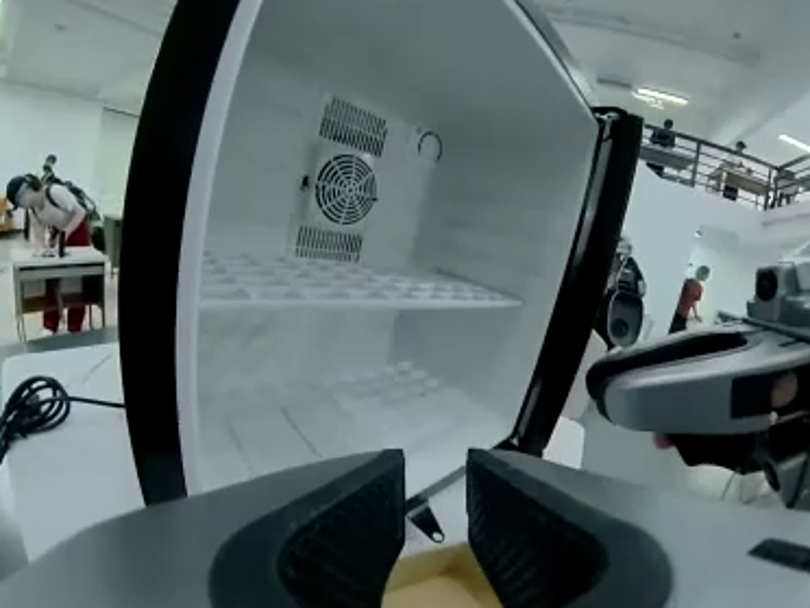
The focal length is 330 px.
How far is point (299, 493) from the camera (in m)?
0.078
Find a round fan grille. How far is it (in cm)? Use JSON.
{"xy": [345, 188], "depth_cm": 35.5}
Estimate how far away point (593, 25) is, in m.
4.093
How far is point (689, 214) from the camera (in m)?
3.461
